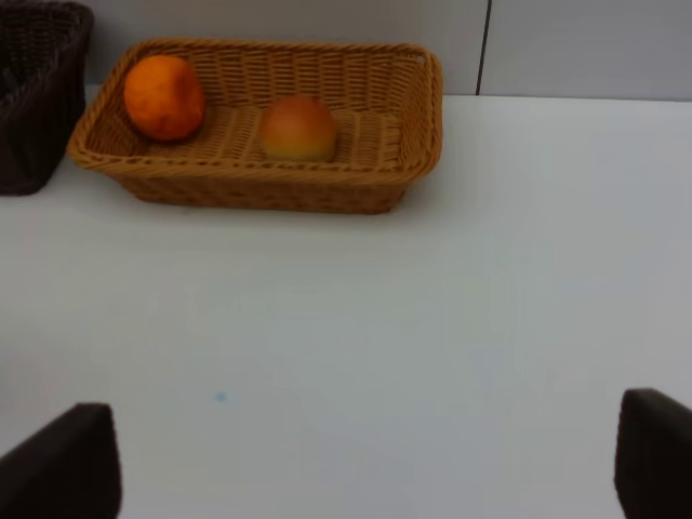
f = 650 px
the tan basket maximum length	29.4 cm
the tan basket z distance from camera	59.3 cm
